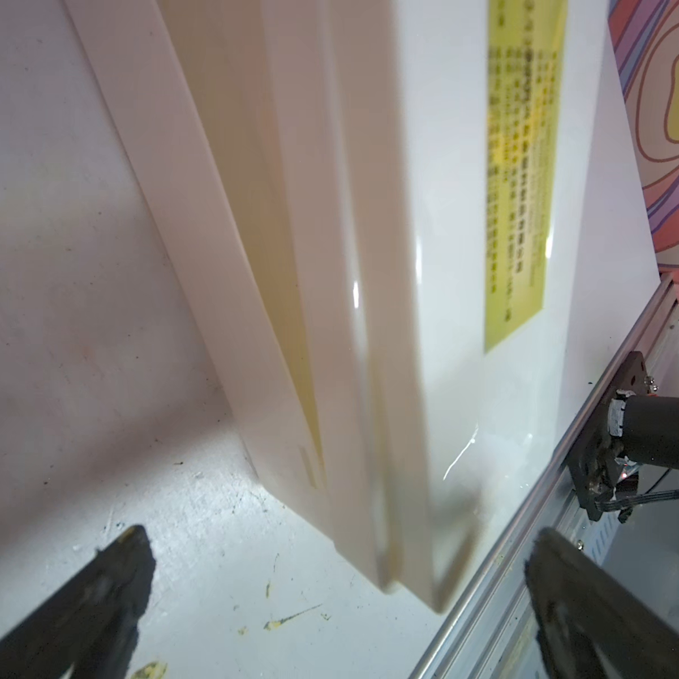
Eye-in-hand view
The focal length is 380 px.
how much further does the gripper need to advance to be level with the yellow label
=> 2.8 cm.
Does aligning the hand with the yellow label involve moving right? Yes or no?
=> Yes.
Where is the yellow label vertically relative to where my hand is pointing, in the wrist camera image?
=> 10.5 cm up.
